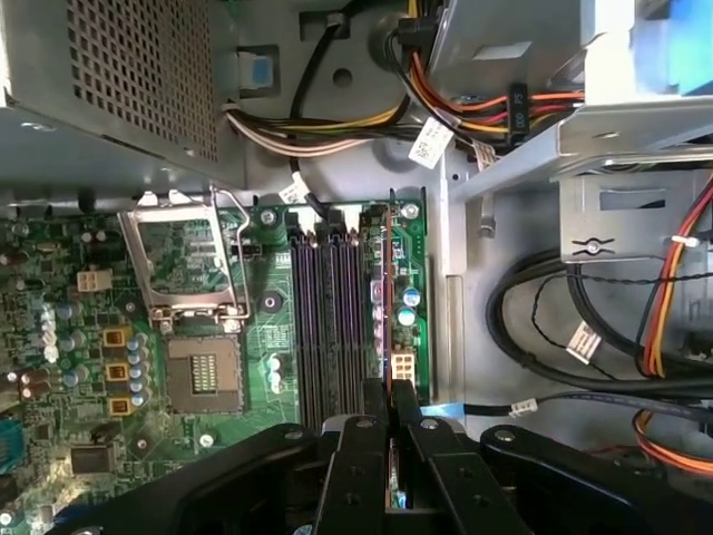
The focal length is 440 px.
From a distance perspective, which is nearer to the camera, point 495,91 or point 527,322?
point 495,91

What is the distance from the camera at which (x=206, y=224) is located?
225 millimetres

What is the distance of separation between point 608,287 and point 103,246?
266 millimetres

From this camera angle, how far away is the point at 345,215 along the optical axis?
0.206 metres

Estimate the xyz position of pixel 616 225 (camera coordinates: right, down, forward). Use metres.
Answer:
(0.104, -0.019, 0.176)

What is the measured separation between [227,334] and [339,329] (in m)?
0.059

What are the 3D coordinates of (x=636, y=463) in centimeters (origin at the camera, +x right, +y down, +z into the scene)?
(13.6, 9.3, 21.2)

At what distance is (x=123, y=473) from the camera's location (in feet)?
0.780

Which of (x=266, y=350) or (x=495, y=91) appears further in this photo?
(x=266, y=350)

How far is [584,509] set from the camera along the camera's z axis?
0.089 metres

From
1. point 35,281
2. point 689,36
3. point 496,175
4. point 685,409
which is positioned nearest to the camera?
point 689,36

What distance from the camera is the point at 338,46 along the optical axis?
225 millimetres

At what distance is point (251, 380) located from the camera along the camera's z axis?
231 mm

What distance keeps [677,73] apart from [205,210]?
177mm

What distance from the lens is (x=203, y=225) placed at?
0.225 metres

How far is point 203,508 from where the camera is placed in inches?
3.36

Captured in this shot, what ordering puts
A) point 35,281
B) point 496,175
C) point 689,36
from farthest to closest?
1. point 35,281
2. point 496,175
3. point 689,36

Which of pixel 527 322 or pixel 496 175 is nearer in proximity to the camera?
pixel 496 175

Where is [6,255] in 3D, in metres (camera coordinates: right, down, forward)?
(-0.178, -0.009, 0.220)

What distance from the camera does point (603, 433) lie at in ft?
0.775

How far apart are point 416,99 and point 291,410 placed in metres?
0.163

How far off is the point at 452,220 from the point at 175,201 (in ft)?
0.438

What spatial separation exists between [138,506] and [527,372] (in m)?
0.206
